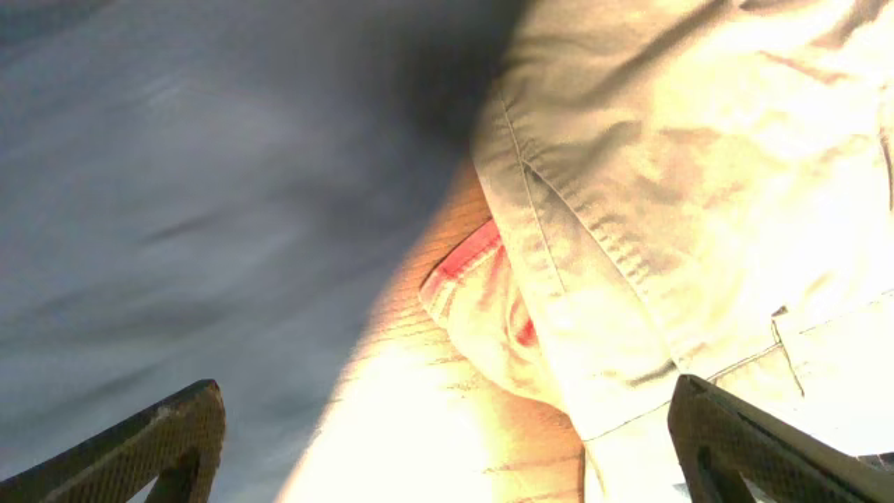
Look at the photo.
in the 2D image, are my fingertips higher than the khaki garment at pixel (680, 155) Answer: No.
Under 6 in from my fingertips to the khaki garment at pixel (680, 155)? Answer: no
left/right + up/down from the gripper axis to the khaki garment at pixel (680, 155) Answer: To center the khaki garment at pixel (680, 155) on the tool axis, the gripper moves 4.6 in right and 0.8 in up.
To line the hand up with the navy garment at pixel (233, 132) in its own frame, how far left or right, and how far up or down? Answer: The in-plane displacement from the gripper axis to the navy garment at pixel (233, 132) amounts to 4.7 in left and 1.0 in up.
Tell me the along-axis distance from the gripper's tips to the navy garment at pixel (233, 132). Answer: Roughly 7.3 in.
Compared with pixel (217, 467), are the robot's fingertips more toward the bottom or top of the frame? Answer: The robot's fingertips are closer to the top edge than pixel (217, 467).
